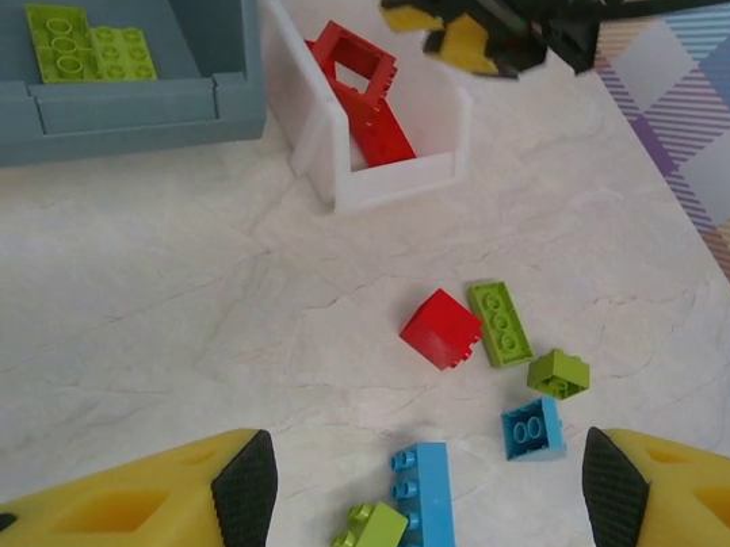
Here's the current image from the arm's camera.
1. If the frame were rotated by one half-turn, where would the long light blue brick near (x=424, y=521) sit relative to the small olive green brick near (x=557, y=373), right or left?
Right.
2. Knock the red block near (x=440, y=329) into the small olive green brick near (x=557, y=373): which way does the small olive green brick near (x=557, y=373) go on camera, right or left?
Right.
3. Seen from the wrist camera, should the robot steer its gripper left or right to approach the square light blue brick near (x=532, y=428)?
Right.
4. If a hook dragged the square light blue brick near (x=532, y=428) horizontally until it lined up with the picture's centre, would it move left or right?
Left.
